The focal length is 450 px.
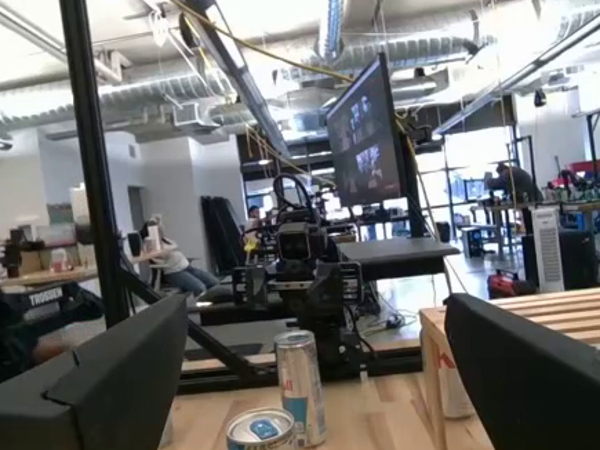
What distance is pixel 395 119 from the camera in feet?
3.733

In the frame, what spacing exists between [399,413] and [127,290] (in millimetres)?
490

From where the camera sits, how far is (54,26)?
3623 mm

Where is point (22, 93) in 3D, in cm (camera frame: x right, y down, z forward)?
(-285.9, -135.7, 446.3)

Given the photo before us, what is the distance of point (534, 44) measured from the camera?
15.205ft

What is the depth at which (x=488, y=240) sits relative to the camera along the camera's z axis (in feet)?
16.598

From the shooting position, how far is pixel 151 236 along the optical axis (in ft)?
11.285

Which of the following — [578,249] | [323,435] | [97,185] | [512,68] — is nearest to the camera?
[323,435]

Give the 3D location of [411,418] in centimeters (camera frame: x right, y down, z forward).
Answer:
(14.7, 25.8, 59.3)

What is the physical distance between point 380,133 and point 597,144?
16.419 feet

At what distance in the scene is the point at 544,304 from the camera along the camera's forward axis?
1.488 feet

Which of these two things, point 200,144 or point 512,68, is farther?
point 200,144

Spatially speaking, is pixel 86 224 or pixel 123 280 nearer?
pixel 123 280

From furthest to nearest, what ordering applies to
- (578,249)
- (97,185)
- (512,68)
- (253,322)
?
(512,68)
(578,249)
(253,322)
(97,185)

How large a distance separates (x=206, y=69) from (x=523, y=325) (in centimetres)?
479.9

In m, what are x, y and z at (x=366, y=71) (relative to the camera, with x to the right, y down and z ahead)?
(0.179, -0.421, 1.240)

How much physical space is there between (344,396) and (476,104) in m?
5.215

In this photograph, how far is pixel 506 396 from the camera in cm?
8.4

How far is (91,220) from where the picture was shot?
760mm

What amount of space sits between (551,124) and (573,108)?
0.299 m

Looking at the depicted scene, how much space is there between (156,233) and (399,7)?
119.85 inches

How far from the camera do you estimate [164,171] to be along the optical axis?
5.572 m

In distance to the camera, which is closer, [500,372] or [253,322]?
[500,372]
